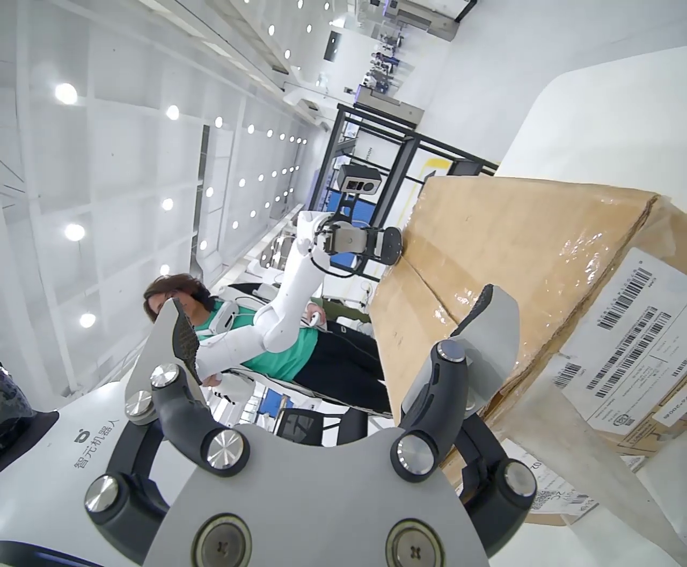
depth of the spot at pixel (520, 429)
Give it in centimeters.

Looks like 13.5 cm.

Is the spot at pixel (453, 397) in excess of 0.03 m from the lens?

yep

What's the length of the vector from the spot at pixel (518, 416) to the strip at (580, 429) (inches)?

Straight line: 1.9 in.

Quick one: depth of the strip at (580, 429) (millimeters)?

138 mm.

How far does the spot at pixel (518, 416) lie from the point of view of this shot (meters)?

It's about 0.134 m away.

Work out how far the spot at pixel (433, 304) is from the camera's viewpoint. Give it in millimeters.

Roughly 252 mm.

